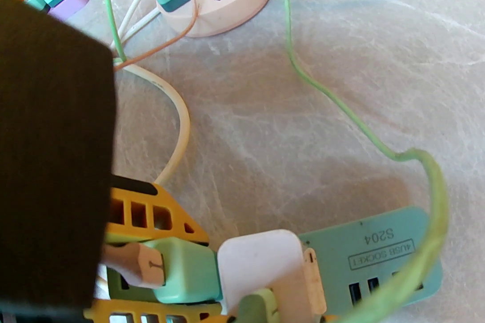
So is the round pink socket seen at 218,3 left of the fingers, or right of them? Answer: left
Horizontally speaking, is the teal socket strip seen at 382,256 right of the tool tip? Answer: yep
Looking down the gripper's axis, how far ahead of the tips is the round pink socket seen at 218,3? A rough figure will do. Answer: approximately 0.17m
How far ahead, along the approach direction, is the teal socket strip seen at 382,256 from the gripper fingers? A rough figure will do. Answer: approximately 0.04m
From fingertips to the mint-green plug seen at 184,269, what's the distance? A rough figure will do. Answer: approximately 0.04m
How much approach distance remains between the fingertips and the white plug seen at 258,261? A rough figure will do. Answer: approximately 0.01m
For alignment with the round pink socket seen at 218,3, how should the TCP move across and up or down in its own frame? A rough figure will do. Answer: 0.04m left / 0.11m up
